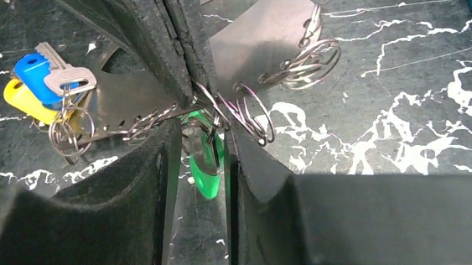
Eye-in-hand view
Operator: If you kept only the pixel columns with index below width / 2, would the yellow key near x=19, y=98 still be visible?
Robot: yes
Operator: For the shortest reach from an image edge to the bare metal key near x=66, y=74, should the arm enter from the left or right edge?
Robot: left
